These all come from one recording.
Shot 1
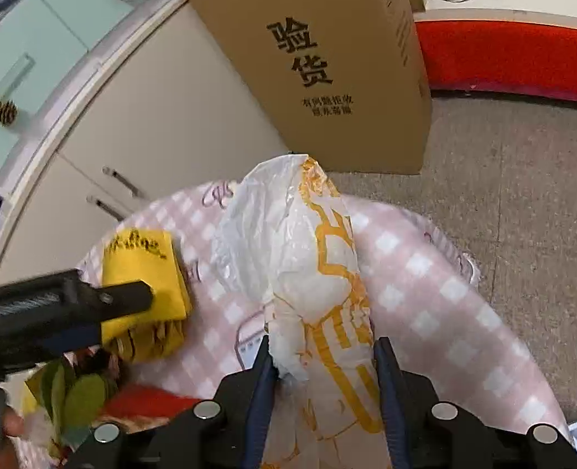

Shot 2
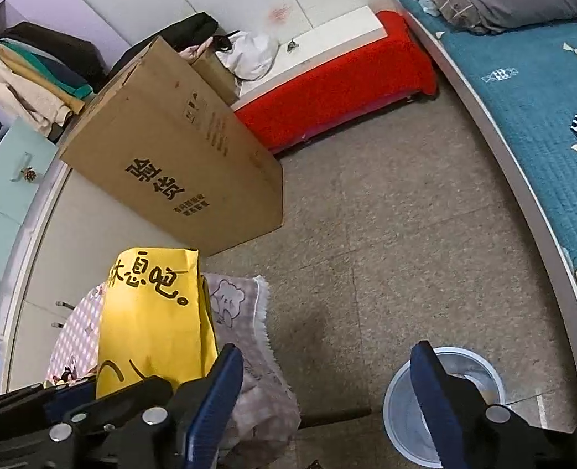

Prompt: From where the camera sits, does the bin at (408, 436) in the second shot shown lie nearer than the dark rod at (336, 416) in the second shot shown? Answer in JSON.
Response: {"estimate": true}

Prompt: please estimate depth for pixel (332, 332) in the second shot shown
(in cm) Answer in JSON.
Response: {"estimate_cm": 104.6}

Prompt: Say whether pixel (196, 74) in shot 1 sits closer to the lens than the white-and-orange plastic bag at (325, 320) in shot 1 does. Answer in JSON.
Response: {"estimate": false}

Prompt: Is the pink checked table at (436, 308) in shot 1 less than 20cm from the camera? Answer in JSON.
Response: {"estimate": true}

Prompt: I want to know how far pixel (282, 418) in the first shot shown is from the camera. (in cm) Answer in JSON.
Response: {"estimate_cm": 10.1}

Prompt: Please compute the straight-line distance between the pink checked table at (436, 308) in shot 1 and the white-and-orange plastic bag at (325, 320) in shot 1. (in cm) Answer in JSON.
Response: {"estimate_cm": 8.2}

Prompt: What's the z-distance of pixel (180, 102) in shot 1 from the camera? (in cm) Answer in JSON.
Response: {"estimate_cm": 79.4}

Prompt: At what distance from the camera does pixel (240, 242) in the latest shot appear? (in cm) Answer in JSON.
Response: {"estimate_cm": 146.4}

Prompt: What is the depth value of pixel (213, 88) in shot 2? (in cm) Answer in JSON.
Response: {"estimate_cm": 128.2}

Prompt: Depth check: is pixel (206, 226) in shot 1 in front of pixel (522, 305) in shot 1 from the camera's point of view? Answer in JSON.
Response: {"estimate": true}

